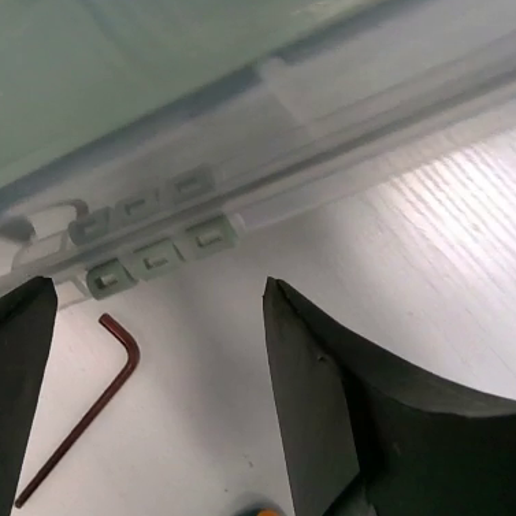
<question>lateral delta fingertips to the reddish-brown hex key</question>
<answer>0.022 m left.</answer>
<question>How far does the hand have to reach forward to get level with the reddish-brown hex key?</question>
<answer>0.059 m.</answer>
